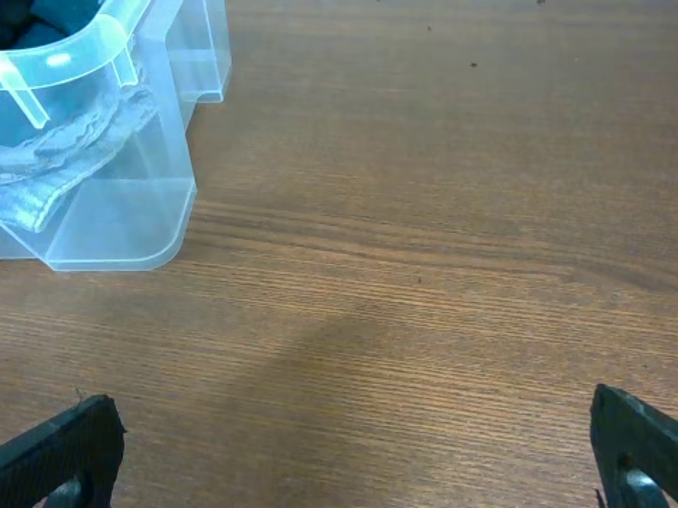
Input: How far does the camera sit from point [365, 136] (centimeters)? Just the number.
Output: 34.5
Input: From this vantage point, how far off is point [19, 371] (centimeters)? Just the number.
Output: 23.3
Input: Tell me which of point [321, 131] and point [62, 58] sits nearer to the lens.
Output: point [62, 58]
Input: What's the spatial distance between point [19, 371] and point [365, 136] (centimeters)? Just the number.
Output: 26.2
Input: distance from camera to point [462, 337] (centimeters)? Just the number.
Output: 23.7
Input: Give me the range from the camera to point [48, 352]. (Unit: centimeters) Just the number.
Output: 23.9
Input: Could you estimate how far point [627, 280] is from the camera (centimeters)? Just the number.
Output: 25.6
